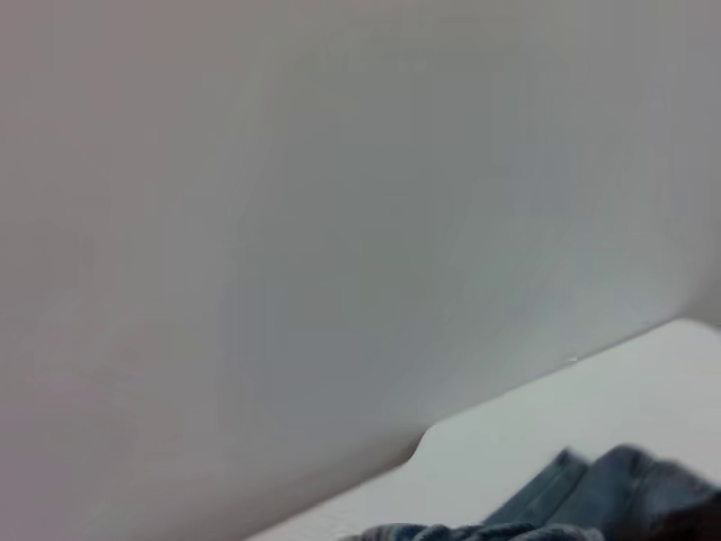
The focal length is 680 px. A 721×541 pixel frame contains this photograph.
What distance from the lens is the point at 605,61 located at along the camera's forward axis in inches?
19.18

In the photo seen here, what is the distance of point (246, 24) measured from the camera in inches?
12.85

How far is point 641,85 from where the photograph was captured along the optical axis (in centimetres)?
52.0

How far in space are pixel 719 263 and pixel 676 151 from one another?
0.630 feet

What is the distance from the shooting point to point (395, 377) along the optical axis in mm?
503

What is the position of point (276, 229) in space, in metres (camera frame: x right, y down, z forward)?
(-0.043, -0.025, 0.389)

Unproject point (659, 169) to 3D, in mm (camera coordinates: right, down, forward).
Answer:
(258, -88, 583)

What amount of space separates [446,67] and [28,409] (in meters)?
0.297

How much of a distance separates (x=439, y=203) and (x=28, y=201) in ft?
0.822

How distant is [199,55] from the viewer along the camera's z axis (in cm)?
32.0

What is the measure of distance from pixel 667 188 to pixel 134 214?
466mm

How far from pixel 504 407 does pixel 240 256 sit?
274mm

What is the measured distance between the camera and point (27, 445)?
14.09 inches

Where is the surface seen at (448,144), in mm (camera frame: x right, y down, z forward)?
(61, -82, 437)

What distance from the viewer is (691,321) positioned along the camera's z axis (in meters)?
0.671

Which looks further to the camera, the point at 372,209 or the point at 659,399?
the point at 659,399

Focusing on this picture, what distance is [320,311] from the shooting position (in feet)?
1.428

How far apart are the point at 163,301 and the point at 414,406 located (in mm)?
235

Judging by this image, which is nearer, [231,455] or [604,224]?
[231,455]

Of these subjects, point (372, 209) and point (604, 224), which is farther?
point (604, 224)

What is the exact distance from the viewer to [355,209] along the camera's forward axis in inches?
16.29
